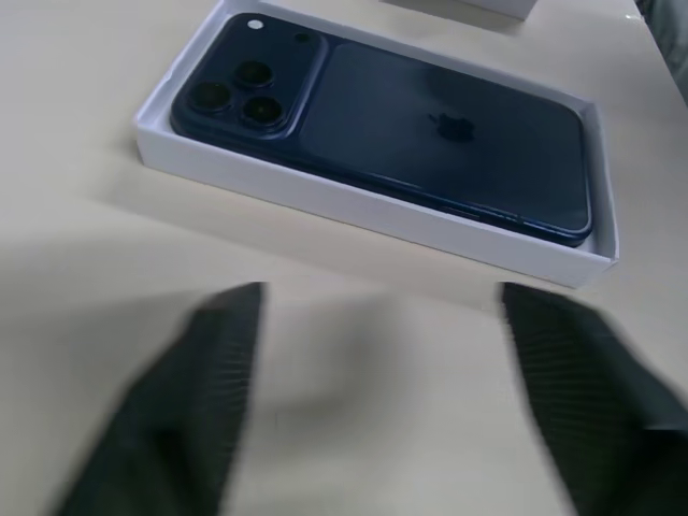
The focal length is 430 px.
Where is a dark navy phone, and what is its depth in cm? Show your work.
Location: (328, 106)
Endpoints: (197, 68), (587, 182)
Size in pixels = sqrt((587 - 197)**2 + (182 - 68)**2) = 406 px
Real size ~ 14.8 cm
Distance from the camera = focal length * real size / size in pixels = 430 * 14.8 / 406 = 15.7 cm
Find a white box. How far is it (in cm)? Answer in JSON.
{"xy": [170, 153], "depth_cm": 13.5}
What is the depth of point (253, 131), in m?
0.140
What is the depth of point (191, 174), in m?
0.140
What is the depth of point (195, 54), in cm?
15.7
